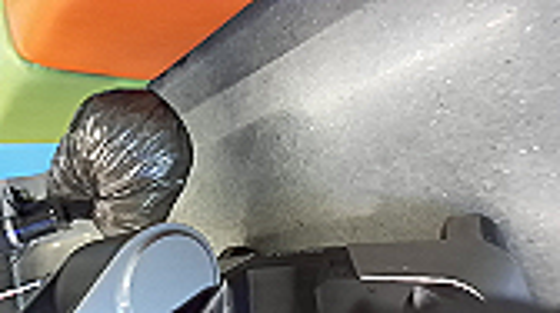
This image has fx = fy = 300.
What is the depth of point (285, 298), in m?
0.536
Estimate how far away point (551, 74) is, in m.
0.476
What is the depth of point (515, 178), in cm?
50.9
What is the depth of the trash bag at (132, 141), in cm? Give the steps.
Actual size ≈ 27.0 cm
Edge pixels: (93, 220), (156, 95)
Size in the image = √((156 − 93)² + (220 − 95)²) = 140 px
Distance from the camera = focal length × actual size ÷ size in the image = 300 × 27.0 ÷ 140 = 57.9 cm
